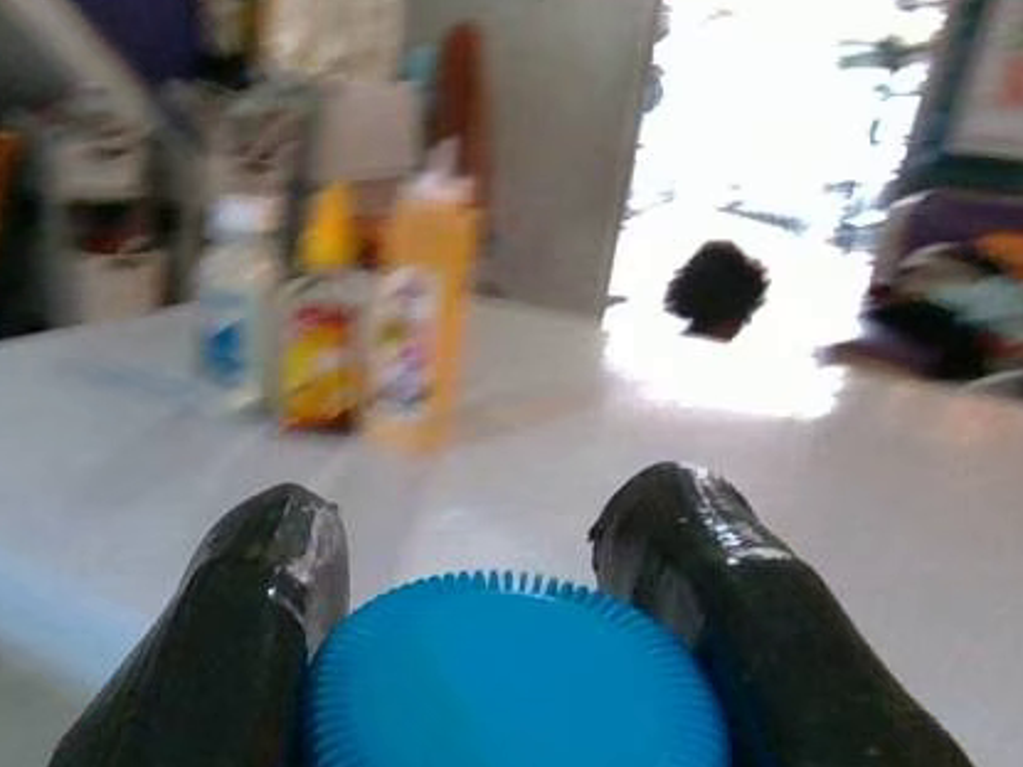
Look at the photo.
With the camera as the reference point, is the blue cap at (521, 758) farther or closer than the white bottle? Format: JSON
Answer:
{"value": "closer"}
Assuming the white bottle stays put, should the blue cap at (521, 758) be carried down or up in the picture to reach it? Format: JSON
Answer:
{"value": "up"}
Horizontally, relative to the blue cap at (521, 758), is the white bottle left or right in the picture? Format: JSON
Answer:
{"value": "left"}
